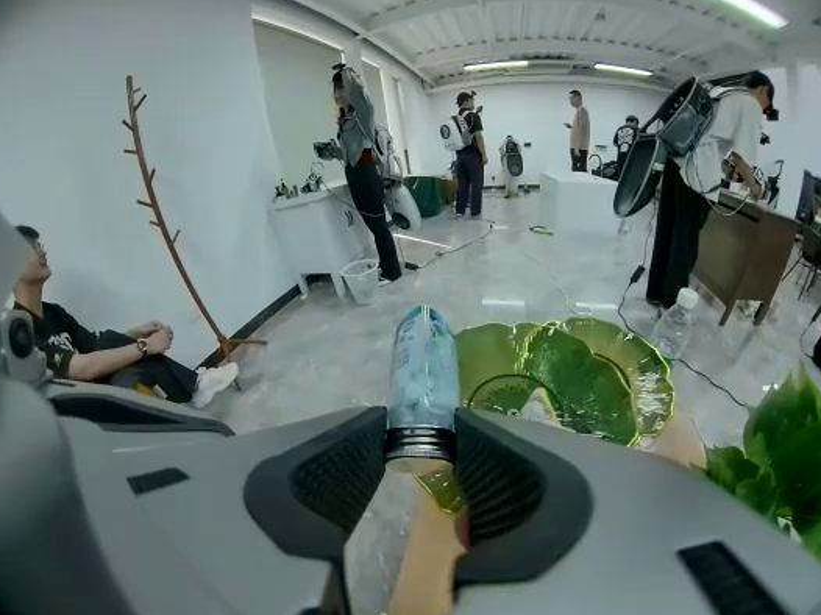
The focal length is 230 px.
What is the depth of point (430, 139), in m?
4.608
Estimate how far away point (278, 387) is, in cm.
108.2
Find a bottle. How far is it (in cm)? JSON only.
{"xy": [419, 445], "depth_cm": 9.7}
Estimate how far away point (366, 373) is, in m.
1.115
